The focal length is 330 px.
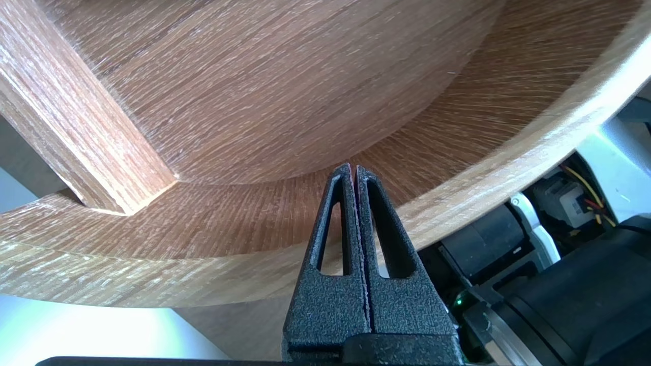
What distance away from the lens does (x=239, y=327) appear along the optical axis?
2.829 feet

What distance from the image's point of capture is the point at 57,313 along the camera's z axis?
58.7 centimetres

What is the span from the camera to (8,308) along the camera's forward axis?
0.521 m

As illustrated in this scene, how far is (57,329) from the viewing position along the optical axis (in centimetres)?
57.5

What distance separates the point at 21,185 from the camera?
68.4 cm

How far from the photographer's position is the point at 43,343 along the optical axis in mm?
547

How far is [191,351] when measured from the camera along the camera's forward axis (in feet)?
2.586
